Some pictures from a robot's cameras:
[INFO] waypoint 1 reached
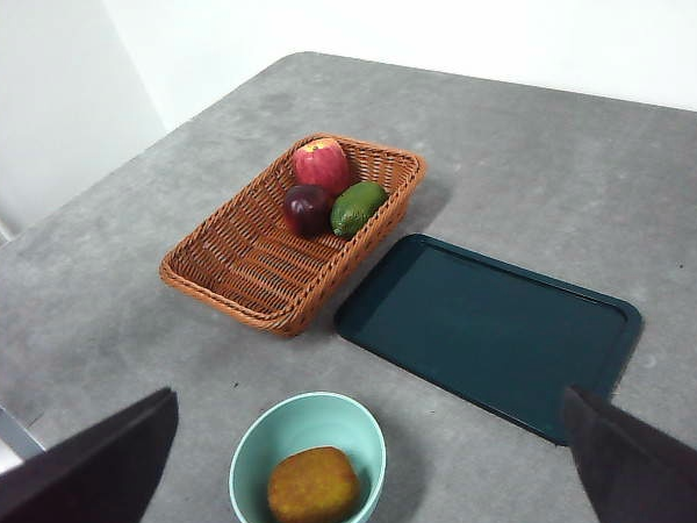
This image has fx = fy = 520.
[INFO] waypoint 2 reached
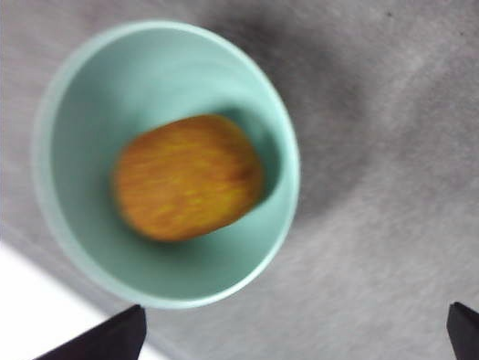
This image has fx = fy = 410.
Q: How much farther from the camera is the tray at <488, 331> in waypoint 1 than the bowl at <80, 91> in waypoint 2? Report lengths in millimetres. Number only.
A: 319
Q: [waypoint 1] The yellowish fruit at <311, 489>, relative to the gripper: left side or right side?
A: left
